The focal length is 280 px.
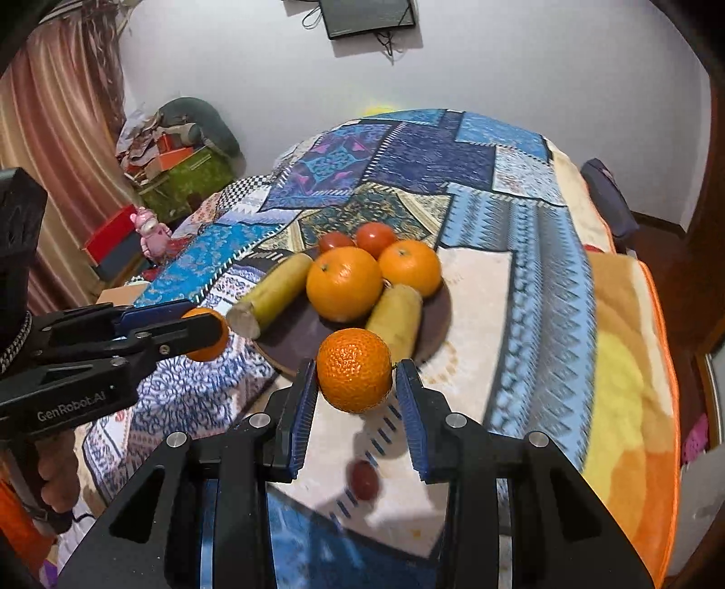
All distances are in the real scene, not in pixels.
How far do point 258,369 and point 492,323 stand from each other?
207 mm

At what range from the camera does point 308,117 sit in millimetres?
1222

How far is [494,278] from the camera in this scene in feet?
0.82

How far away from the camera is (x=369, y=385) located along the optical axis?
0.347 ft

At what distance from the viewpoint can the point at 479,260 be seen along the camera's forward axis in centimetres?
27.6

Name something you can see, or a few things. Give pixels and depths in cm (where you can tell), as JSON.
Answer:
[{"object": "curtain", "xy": [59, 159]}, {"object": "small dark red fruit", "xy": [364, 480], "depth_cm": 15.8}, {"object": "orange blanket", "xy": [635, 385]}]

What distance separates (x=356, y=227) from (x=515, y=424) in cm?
29.1

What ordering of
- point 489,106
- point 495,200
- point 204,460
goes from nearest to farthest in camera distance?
point 204,460 → point 495,200 → point 489,106

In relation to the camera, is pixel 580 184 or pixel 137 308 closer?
pixel 137 308

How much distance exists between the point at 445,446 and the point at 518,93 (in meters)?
1.46

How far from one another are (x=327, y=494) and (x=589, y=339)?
230 mm

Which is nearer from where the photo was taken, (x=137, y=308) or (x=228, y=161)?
(x=137, y=308)

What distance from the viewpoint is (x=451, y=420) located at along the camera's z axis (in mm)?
75

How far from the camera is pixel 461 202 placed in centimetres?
35.4

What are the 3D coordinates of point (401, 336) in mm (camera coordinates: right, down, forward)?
(31, 24, 183)

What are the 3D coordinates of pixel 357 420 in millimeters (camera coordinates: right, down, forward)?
(3, 88, 192)

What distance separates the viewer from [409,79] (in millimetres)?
973

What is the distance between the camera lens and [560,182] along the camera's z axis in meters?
0.36
